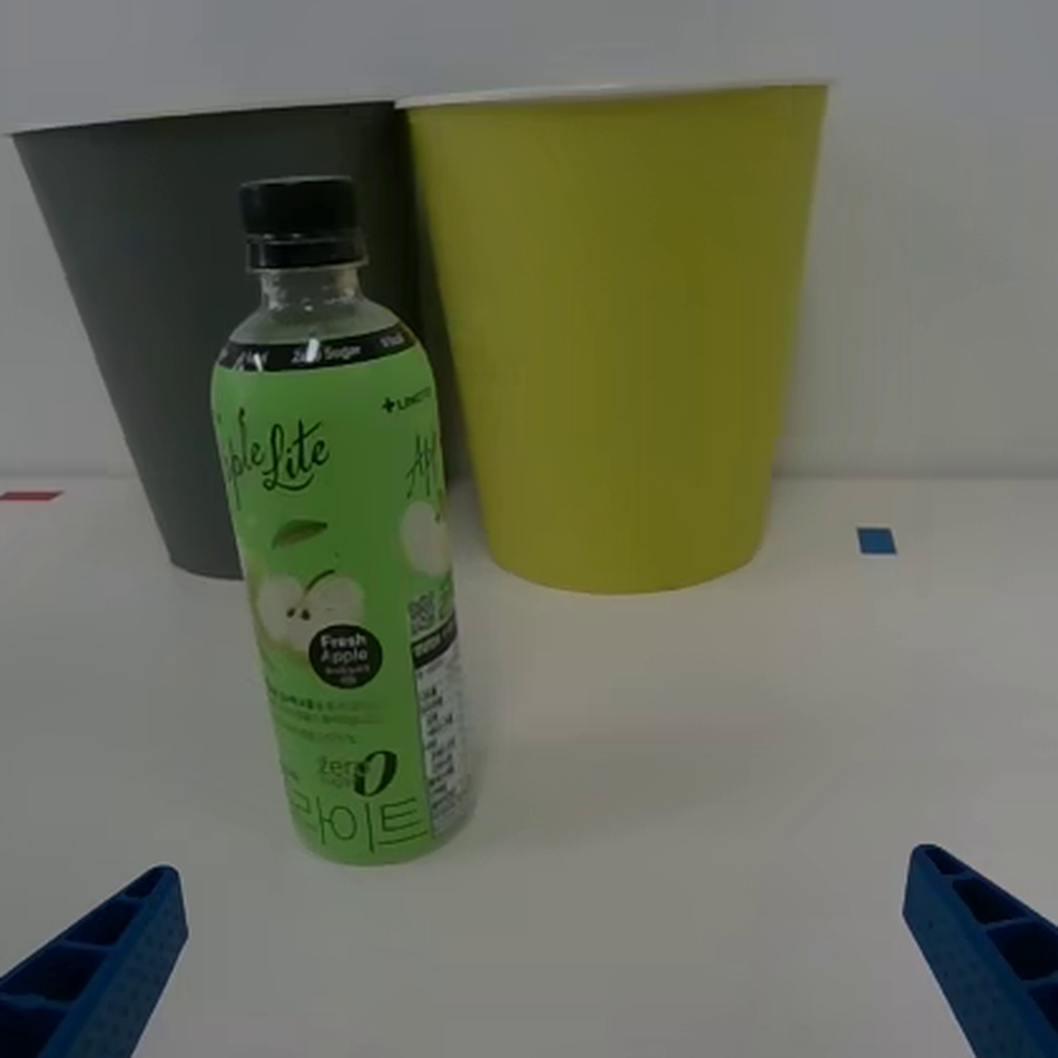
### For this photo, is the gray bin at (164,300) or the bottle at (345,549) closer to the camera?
the bottle

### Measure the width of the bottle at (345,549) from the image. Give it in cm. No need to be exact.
6 cm

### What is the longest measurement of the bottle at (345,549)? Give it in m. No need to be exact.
0.20 m

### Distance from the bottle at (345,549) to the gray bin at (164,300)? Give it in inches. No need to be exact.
10 in

